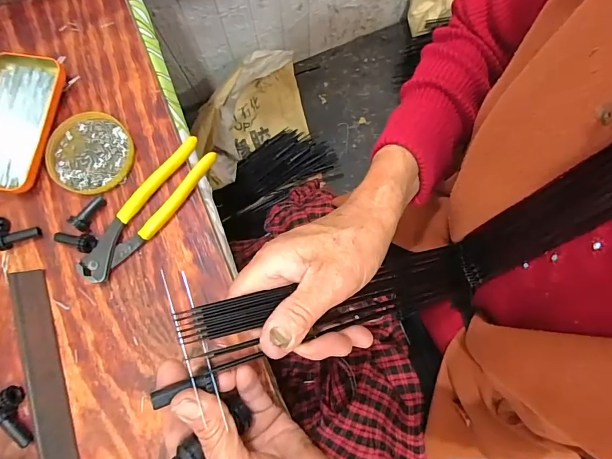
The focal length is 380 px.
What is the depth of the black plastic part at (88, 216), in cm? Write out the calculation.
Edges: (103, 196), (75, 228)
True size ≈ 4.1 cm
Size in the image = √((103 − 75)² + (228 − 196)²) = 43 px
Distance = focal length × true size ÷ size in the image = 380 × 4.1 ÷ 43 = 36.2 cm
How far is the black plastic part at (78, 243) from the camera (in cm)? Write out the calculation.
Edges: (54, 239), (97, 241)
True size ≈ 4.2 cm
Size in the image = √((97 − 54)² + (241 − 239)²) = 43 px
Distance = focal length × true size ÷ size in the image = 380 × 4.2 ÷ 43 = 37.1 cm
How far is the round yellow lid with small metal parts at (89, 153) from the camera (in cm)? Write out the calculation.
Edges: (45, 153), (134, 153)
True size ≈ 9.0 cm
Size in the image = 134 − 45 = 89 px
Distance = focal length × true size ÷ size in the image = 380 × 9.0 ÷ 89 = 38.4 cm
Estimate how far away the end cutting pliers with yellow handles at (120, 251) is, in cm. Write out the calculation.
Edges: (197, 141), (81, 275)
True size ≈ 17.1 cm
Size in the image = √((197 − 81)² + (275 − 141)²) = 177 px
Distance = focal length × true size ÷ size in the image = 380 × 17.1 ÷ 177 = 36.7 cm
